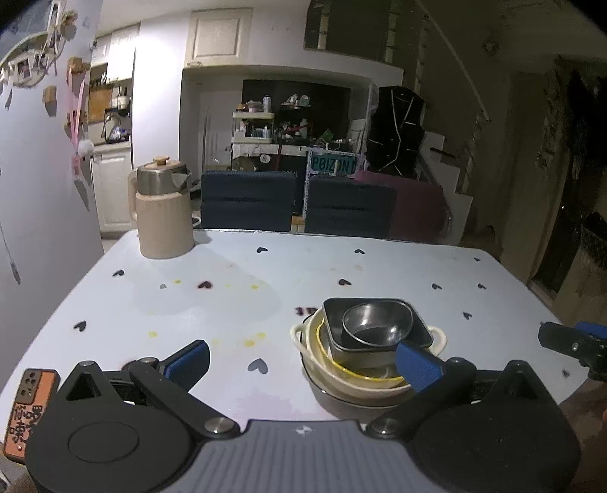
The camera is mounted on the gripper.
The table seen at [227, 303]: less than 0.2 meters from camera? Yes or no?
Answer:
No
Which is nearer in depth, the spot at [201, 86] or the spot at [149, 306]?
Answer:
The spot at [149, 306]
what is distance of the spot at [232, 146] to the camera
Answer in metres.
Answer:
~2.04 meters
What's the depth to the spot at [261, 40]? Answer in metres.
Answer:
~1.48 meters
